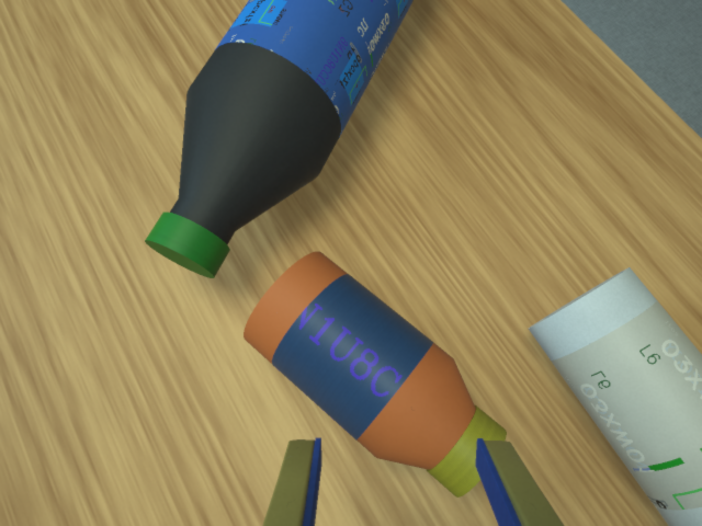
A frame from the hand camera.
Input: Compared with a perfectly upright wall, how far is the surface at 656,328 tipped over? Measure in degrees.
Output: 76
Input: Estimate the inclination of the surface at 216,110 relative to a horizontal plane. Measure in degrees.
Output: 27
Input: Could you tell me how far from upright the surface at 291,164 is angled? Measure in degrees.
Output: 20
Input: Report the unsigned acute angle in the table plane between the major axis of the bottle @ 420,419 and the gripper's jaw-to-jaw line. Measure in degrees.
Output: 40
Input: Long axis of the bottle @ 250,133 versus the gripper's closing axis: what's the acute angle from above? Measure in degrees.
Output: 66
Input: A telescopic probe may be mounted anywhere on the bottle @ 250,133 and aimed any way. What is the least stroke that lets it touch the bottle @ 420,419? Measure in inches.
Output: 1
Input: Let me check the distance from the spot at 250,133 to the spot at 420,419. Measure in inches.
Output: 5
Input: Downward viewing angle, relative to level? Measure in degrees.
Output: 71
